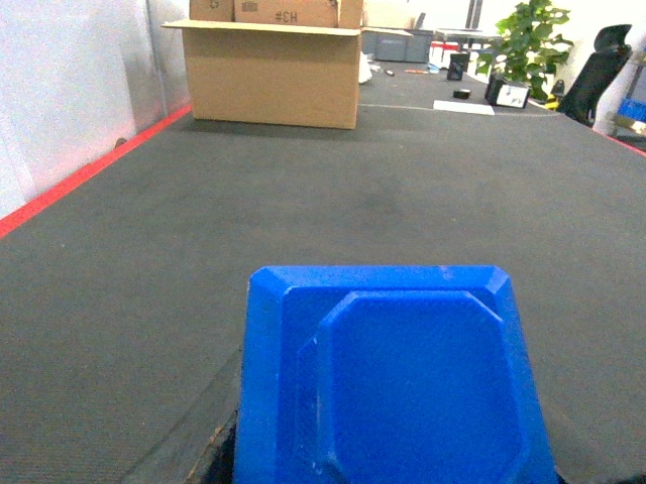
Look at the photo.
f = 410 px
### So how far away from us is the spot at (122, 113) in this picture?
About 95.0 centimetres.

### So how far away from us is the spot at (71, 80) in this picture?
About 76.6 centimetres.

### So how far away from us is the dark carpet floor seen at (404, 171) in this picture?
About 86.9 centimetres.

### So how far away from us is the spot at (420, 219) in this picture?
About 67.4 centimetres.

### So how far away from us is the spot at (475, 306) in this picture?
About 6.7 centimetres.

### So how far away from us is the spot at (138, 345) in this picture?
About 39.8 centimetres.

